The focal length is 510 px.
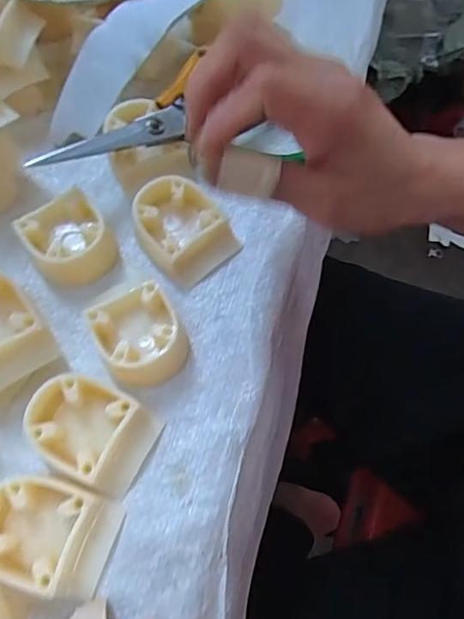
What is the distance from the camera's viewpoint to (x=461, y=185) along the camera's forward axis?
0.240 metres

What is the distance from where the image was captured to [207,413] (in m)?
0.266

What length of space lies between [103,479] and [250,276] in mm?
137

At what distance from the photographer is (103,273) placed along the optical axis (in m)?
0.305

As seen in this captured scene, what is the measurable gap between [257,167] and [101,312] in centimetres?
11.7

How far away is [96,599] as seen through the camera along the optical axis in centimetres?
22.8

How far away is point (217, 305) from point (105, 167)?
121 mm

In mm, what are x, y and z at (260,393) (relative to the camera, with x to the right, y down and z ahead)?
(15, 46, 273)

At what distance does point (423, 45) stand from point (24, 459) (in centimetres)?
104.9

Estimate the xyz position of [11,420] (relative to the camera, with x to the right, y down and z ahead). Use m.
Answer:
(-0.116, 0.059, 0.265)

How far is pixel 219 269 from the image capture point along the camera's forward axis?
11.82 inches

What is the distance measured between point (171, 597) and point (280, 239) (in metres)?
0.200

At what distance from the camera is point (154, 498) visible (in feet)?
0.813

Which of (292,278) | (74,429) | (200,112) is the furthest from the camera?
(292,278)

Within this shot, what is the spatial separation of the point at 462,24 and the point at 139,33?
3.077 ft

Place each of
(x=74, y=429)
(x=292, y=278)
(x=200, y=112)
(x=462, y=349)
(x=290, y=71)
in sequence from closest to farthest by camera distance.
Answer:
1. (x=290, y=71)
2. (x=200, y=112)
3. (x=74, y=429)
4. (x=292, y=278)
5. (x=462, y=349)

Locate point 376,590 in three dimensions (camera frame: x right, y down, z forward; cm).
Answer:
(9.7, 18.8, 33.0)

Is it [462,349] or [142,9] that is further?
[462,349]

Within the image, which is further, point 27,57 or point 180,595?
point 27,57

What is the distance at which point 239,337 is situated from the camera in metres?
0.282

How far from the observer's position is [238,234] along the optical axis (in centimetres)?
30.5

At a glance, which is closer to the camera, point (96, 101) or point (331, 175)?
point (331, 175)

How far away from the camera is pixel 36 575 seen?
0.715 ft
